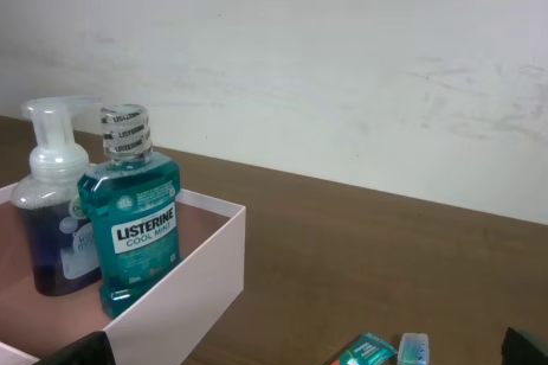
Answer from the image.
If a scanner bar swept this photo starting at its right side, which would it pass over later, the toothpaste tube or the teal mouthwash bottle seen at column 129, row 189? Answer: the teal mouthwash bottle
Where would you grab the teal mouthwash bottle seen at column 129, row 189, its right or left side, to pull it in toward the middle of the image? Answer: right
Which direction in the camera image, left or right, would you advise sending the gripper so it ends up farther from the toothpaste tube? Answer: left
